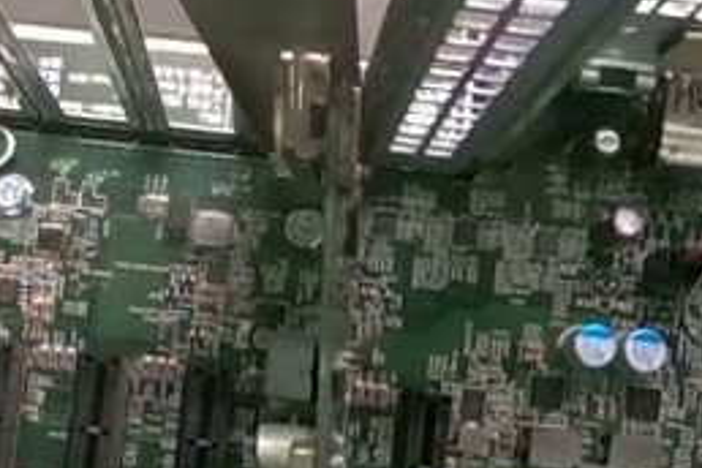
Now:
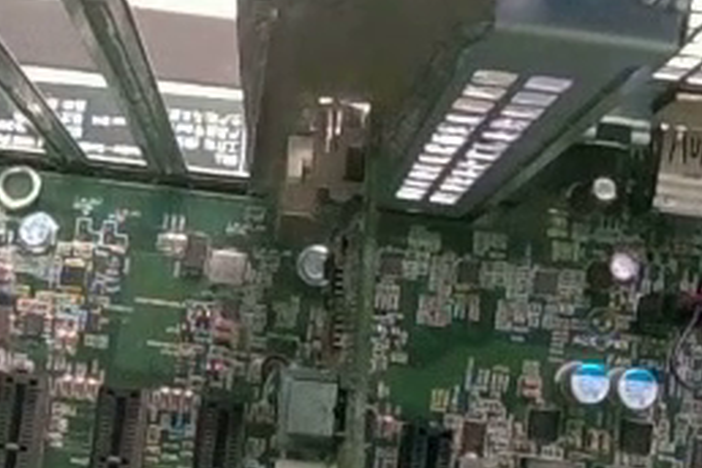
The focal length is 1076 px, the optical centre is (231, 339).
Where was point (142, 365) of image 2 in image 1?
[123, 333]
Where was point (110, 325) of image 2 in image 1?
[89, 291]
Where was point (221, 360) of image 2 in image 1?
[207, 326]
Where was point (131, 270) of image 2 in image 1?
[112, 233]
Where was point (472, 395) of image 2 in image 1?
[471, 361]
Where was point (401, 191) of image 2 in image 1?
[394, 144]
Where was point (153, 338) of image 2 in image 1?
[135, 304]
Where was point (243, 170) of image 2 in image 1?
[228, 127]
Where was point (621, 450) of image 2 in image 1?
[628, 417]
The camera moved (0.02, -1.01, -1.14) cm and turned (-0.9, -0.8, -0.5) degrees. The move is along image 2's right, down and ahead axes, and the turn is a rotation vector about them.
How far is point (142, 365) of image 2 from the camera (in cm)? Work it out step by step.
In image 1: (123, 333)
Lens distortion: small
Without the rotation = (123, 333) rotated by (0.9, 0.8, 0.5) degrees = (138, 315)
Shift in y = 315 - 365 = -50 px
Pixels from centre = 315 - 339 = -24 px
Depth = (focal length × move down - pixels from centre × move ahead) / shift = (1076 × (-1.01) - (-24) × (-1.14)) / (-50) = (-1086.76 - 27.36) / (-50) = -1114.12 / (-50) = 22.3 cm
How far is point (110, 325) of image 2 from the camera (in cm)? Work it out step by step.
In image 1: (89, 291)
Lens distortion: small
Without the rotation = (89, 291) rotated by (0.9, 0.8, 0.5) degrees = (105, 273)
Shift in y = 273 - 325 = -52 px
Pixels from centre = 273 - 339 = -66 px
Depth = (focal length × move down - pixels from centre × move ahead) / shift = (1076 × (-1.01) - (-66) × (-1.14)) / (-52) = (-1086.76 - 75.24) / (-52) = -1162 / (-52) = 22.3 cm
